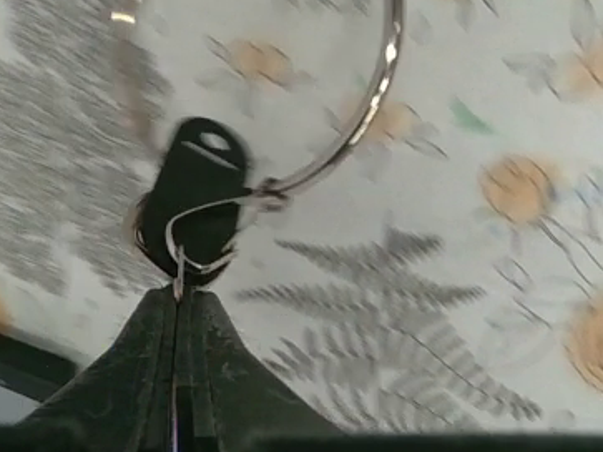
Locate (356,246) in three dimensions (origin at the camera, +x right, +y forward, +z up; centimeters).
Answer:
(1.6, 21.9, -0.6)

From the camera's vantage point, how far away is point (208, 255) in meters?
0.148

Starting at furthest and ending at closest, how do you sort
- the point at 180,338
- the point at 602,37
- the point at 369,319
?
the point at 369,319 → the point at 602,37 → the point at 180,338

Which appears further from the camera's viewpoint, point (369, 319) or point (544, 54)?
point (369, 319)

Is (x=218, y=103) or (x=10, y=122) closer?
(x=218, y=103)

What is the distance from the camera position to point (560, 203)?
19.7 cm

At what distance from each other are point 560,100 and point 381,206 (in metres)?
0.054

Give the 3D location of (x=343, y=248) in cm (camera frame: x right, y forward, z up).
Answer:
(1.2, 22.1, -0.7)

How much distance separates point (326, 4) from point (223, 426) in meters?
0.138

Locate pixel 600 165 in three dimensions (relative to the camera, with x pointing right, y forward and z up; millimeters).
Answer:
(73, 190, 15)

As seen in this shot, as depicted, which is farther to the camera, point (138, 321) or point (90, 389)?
point (138, 321)

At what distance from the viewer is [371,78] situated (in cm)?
19.2

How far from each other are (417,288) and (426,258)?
11mm

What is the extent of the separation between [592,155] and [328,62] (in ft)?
0.230

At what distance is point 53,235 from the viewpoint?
0.252 metres

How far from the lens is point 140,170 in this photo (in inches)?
8.98

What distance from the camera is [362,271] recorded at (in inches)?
8.78

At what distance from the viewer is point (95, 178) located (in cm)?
23.4

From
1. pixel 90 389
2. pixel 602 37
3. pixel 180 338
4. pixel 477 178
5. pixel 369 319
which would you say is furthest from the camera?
pixel 369 319

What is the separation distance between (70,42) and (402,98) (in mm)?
102

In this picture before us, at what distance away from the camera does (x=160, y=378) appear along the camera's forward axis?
0.091 m

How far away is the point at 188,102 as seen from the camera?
21.2 centimetres

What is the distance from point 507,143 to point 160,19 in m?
0.101
